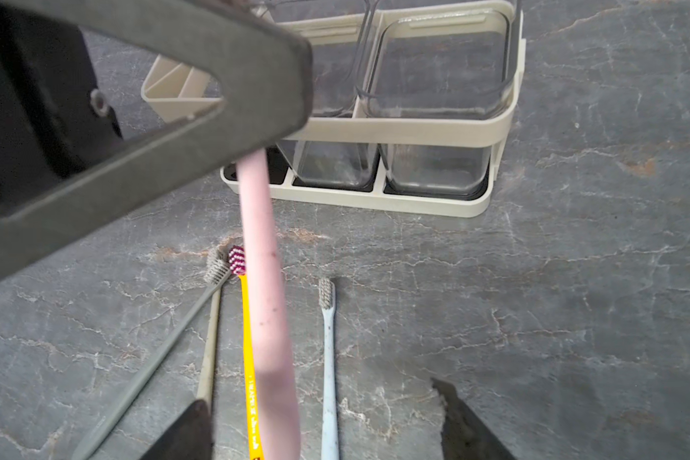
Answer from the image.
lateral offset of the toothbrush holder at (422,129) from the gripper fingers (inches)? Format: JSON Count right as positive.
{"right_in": 1.9}
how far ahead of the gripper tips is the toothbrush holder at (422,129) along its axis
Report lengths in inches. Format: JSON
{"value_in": 4.4}
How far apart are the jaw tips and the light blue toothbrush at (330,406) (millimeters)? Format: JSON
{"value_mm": 136}
